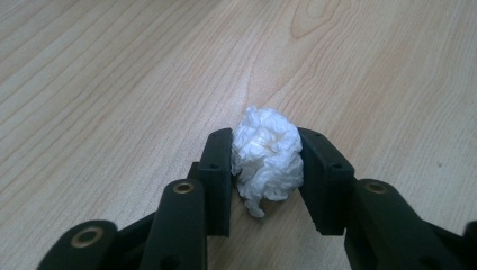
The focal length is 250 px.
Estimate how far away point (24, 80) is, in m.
0.121
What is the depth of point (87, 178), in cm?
10.7
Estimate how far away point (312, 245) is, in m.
0.106
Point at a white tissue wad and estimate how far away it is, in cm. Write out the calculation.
Location: (267, 162)
Edge pixels: (267, 108), (267, 198)
Apparent size = 198 - 108 = 90 px
Physical size ≈ 3.3 cm
Distance = focal length × physical size / apparent size = 250 × 3.3 / 90 = 9.2 cm
